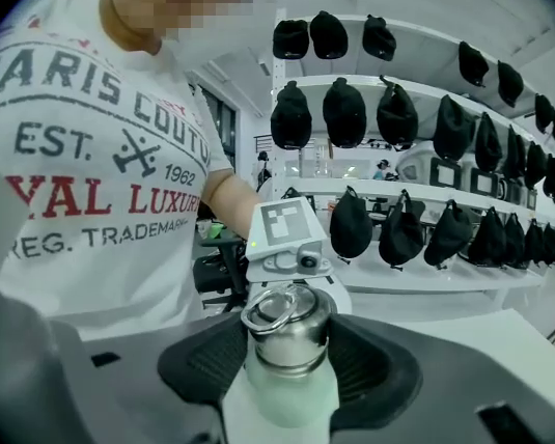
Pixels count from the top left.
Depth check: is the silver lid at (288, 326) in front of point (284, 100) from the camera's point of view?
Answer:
yes
